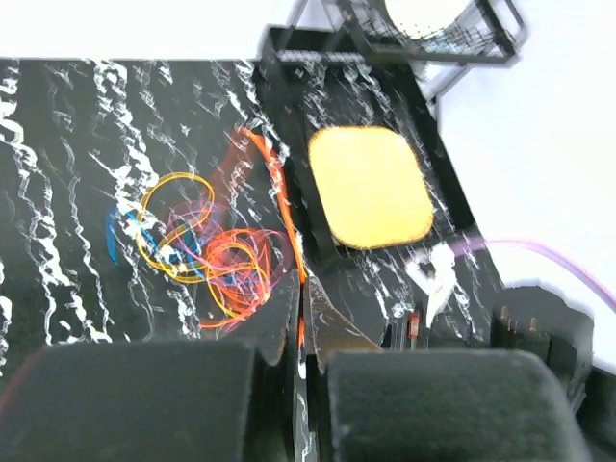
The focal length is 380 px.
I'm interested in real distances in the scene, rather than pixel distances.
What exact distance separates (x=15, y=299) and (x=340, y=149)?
0.460m

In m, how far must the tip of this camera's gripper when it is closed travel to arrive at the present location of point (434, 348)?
0.252

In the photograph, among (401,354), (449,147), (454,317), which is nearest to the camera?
(401,354)

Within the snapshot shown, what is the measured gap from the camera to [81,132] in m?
0.500

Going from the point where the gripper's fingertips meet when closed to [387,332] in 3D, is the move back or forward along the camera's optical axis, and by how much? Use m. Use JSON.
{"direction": "forward", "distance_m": 0.193}

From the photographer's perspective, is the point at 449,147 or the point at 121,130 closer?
the point at 121,130

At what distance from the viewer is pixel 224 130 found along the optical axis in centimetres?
58.1

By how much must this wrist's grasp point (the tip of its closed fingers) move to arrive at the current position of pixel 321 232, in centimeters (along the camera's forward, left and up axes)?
(39.7, -2.0, 2.2)

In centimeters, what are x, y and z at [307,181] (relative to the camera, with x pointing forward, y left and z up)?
(56.4, 0.3, 8.0)

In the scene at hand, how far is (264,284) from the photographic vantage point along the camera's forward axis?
52.9 cm

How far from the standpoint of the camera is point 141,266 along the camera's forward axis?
0.477 metres

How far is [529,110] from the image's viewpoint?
0.663 meters

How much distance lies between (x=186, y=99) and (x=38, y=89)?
18.9cm

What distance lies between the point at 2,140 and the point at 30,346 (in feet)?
0.844

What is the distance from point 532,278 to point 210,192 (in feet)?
2.034

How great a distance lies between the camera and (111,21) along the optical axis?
504 mm

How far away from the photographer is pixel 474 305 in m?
0.654

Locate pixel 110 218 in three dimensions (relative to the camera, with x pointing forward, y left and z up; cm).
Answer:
(48.1, 25.7, 2.1)

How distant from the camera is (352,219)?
0.550 metres

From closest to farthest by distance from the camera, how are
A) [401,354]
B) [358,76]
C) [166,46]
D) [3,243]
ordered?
[401,354]
[3,243]
[166,46]
[358,76]

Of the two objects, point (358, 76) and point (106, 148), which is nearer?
point (106, 148)

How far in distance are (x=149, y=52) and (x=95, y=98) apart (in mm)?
117

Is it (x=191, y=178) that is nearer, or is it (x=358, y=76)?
(x=191, y=178)

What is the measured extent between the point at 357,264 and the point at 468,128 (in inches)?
16.29

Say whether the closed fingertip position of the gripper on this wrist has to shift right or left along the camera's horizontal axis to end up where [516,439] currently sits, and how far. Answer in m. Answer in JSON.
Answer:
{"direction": "right", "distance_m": 0.018}

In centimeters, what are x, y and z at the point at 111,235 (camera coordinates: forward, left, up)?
(47.6, 25.3, -0.1)

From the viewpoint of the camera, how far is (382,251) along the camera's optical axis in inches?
24.32
